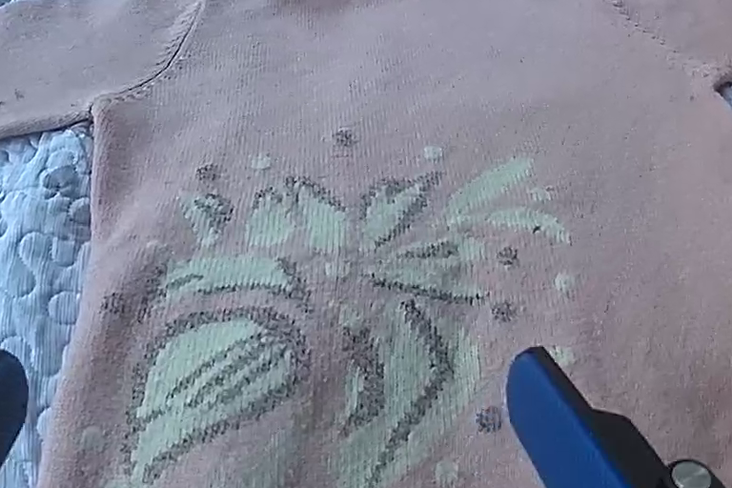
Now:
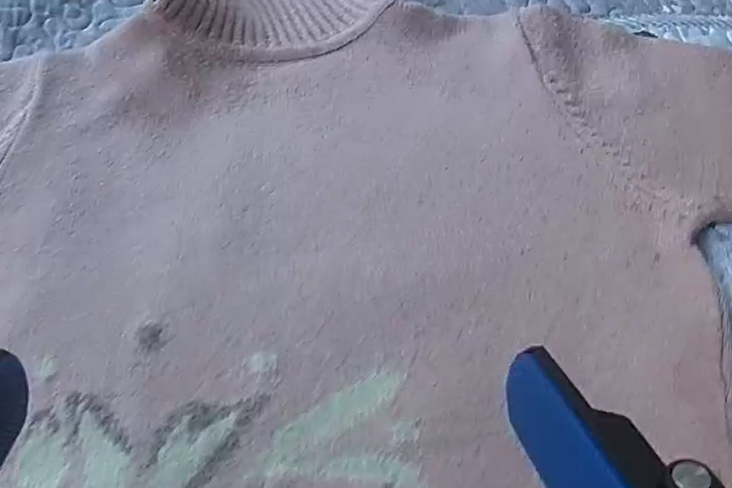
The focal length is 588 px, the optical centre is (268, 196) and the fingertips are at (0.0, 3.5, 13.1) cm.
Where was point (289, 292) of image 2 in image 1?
[440, 111]
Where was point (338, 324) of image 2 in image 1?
[480, 130]
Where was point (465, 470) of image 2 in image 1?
[587, 219]
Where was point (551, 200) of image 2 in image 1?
[614, 61]
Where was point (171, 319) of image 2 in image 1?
[357, 128]
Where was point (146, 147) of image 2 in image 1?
[308, 26]
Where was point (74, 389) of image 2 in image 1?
[289, 173]
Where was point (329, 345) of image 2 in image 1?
[476, 143]
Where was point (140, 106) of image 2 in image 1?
[297, 0]
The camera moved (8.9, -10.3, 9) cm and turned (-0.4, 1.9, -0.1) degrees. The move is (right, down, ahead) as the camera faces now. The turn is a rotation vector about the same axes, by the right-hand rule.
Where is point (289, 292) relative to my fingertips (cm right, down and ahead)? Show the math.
Match in image 1: (440, 111)
Lens distortion: small
With the camera's turn undone = (440, 111) rotated by (0.4, -1.9, 0.1) degrees = (419, 108)
Disparity in y = 108 - 292 = -184 px
Pixels from centre = 108 - 196 = -88 px
Depth = (focal length × move down - pixels from centre × move ahead) / disparity = (588 × (-10.3) - (-88) × 9) / (-184) = (-6056.4 - (-792)) / (-184) = -5264.4 / (-184) = 28.6 cm
Right of the camera = (x - centre x) × depth / focal length = (289 - 268) × 28.6 / 588 = 1.0 cm
Down from the camera = (y - centre y) × depth / focal length = (292 - 196) × 28.6 / 588 = 4.7 cm
From the fingertips = (right, down, depth) - fingertips = (1.0, 4.7, 28.6) - (0.0, 3.5, 13.1) = (1.0, 1.2, 15.5) cm
Between the fingers? no
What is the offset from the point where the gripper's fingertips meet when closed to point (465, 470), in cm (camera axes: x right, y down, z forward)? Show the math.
Match in image 1: (587, 219)
Lens distortion: too large to triangulate
Depth by eye ≈ 21.6 cm
Right of the camera ≈ 8.2 cm
Down from the camera ≈ 11.4 cm
From the fingertips = (right, down, depth) - fingertips = (8.2, 11.4, 21.6) - (0.0, 3.5, 13.1) = (8.2, 7.9, 8.5) cm
Between the fingers? no
